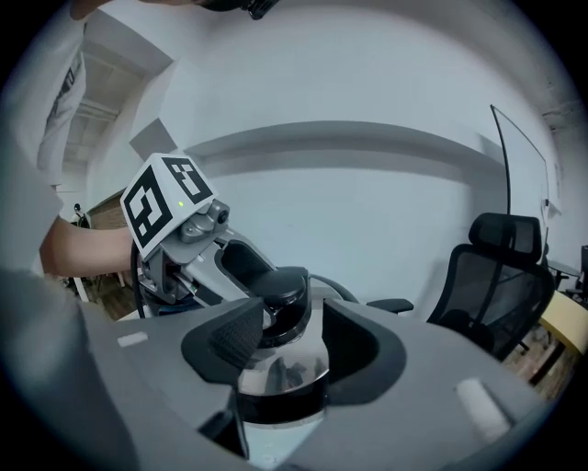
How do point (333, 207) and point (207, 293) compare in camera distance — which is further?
point (333, 207)

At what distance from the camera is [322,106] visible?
44.8cm

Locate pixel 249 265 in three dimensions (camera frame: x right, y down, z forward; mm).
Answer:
(-58, 43, 176)

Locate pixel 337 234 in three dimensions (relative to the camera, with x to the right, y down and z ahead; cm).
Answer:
(21.9, 0.6, 66.8)

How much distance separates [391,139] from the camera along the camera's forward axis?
0.52 metres

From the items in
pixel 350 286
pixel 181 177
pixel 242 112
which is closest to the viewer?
pixel 181 177

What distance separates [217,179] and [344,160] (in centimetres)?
72.2

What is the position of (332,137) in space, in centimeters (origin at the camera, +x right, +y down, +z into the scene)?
(19.1, -46.9, 59.4)

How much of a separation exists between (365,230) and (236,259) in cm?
63.8

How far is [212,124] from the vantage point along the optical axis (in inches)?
21.15

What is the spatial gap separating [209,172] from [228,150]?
181 mm

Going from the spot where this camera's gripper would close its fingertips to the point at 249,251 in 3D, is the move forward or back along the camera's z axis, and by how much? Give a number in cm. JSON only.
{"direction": "forward", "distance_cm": 6.5}

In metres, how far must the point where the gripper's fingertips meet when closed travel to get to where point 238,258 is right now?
0.09

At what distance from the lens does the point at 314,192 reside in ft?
2.17

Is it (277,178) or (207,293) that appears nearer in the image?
(207,293)

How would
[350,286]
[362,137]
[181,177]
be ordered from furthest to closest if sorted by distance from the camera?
[350,286] → [362,137] → [181,177]

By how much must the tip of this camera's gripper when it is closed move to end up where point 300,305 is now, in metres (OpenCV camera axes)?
(0.015, 0.023, 0.028)

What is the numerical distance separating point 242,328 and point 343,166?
719 mm

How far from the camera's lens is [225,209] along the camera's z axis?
0.14 metres

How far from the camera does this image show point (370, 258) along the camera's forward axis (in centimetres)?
65.3

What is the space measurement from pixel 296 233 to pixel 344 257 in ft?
0.91

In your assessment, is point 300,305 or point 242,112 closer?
point 300,305

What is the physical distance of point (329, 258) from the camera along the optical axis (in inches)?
27.17

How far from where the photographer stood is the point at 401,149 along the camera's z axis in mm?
547

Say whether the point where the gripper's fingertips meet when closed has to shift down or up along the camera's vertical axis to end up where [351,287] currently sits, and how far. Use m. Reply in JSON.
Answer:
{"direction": "down", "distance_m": 0.240}

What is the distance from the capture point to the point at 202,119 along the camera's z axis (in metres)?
0.54

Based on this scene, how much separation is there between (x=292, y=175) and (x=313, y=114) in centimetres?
29.4
